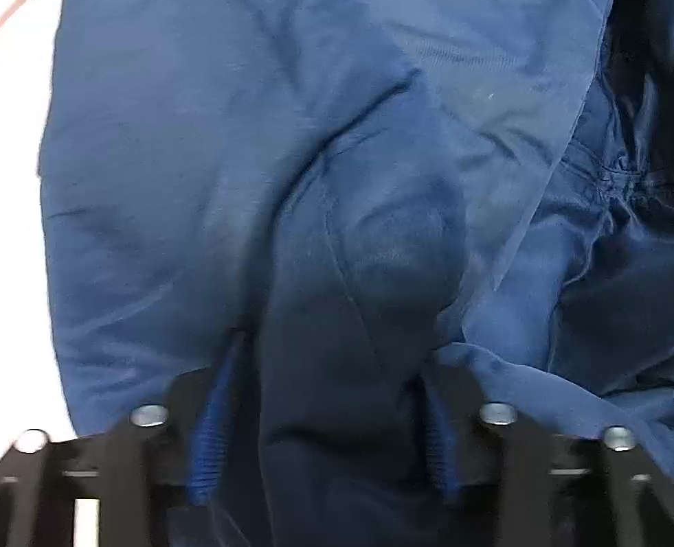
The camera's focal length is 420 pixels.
Q1. How far does the camera sit from the navy garment at (x=396, y=74) (centimeters)? Leave out the unit.
A1. 11.0

